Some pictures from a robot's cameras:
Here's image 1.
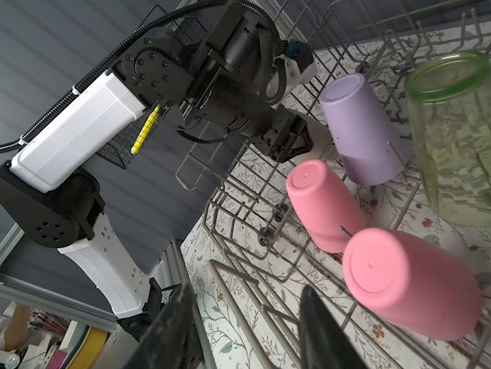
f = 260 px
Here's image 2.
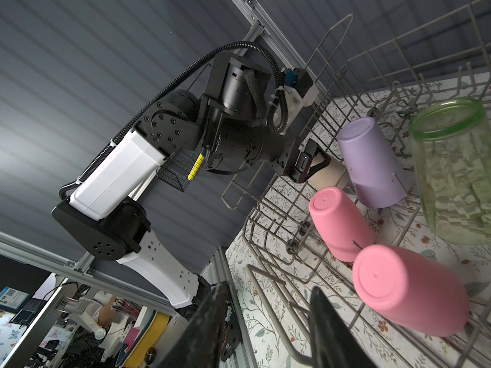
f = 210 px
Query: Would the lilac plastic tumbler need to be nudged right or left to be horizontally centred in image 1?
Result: left
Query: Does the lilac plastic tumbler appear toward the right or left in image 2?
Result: right
